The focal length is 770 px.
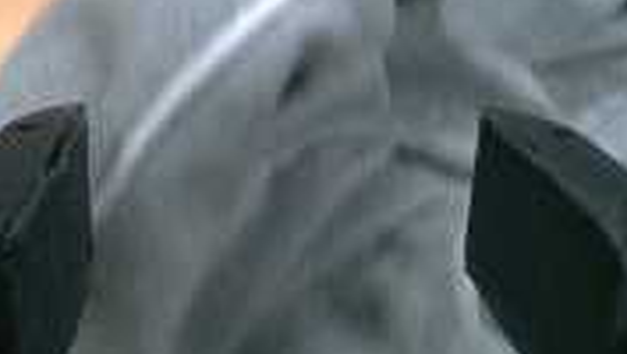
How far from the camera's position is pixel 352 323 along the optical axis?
190mm

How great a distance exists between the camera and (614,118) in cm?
22.7

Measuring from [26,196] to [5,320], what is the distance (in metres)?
0.013

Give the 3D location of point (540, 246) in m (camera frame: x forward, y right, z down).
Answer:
(0.089, 0.024, 0.007)

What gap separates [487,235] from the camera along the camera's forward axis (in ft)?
0.332

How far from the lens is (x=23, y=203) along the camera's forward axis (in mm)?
74

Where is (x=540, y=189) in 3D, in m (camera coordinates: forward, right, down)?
(0.089, 0.024, 0.001)

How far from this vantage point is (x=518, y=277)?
0.307ft

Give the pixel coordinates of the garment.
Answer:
[373, 157]

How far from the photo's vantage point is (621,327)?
7.5 centimetres

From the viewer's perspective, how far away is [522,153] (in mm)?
93

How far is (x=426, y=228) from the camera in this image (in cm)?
20.1
